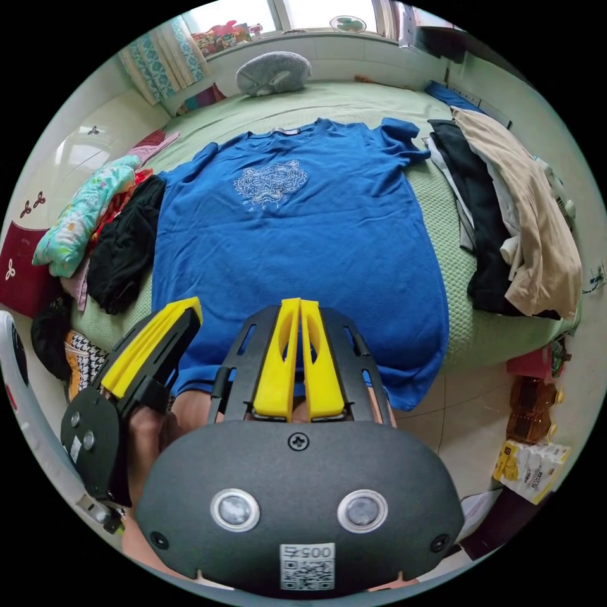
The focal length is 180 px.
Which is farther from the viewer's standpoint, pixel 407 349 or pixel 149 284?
pixel 149 284

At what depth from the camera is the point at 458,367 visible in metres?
0.18

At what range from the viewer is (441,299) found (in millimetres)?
163

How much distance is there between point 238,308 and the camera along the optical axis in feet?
0.67

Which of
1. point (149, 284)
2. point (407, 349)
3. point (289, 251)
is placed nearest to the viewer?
point (407, 349)

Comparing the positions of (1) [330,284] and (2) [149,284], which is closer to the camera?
(1) [330,284]

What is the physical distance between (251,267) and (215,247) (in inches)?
2.75

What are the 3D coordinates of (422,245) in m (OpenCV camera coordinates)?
(0.142, -0.074, 0.178)

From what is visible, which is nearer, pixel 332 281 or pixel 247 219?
pixel 332 281

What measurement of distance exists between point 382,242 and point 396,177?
12.1 centimetres

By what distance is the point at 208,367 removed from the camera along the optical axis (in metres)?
0.20

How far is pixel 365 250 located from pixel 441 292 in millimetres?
101

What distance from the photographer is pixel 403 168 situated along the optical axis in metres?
0.21

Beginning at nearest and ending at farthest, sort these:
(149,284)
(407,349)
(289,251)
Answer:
(407,349)
(289,251)
(149,284)

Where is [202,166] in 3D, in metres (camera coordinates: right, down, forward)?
(-0.216, -0.293, 0.262)

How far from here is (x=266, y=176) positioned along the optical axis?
0.24 m

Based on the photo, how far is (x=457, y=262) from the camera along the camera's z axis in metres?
0.17

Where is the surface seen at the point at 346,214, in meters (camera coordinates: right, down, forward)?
(0.054, -0.120, 0.209)

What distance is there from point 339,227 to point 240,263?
0.13m

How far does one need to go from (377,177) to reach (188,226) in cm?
30.8

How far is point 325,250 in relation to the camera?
20.0 centimetres

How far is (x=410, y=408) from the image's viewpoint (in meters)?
0.19

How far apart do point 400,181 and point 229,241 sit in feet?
0.86
